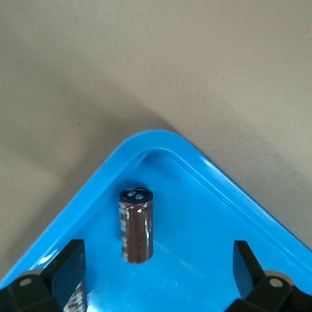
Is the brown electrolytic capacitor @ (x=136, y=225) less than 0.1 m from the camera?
No
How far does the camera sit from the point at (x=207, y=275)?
0.258 m
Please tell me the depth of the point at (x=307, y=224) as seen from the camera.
0.236 m
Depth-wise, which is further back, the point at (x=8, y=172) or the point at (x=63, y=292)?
The point at (x=8, y=172)
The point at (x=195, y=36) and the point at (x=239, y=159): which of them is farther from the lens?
The point at (x=239, y=159)
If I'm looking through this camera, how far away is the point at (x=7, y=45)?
0.200 m
